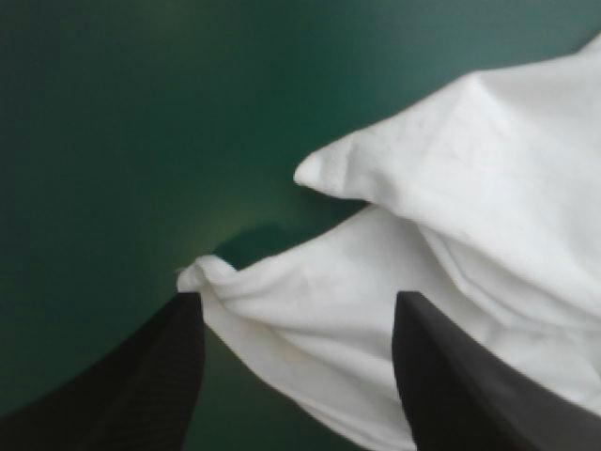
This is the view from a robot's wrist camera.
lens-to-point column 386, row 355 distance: 0.173 metres.
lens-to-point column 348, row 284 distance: 0.181 metres.
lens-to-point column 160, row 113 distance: 0.206 metres.
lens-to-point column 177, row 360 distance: 0.097 metres.
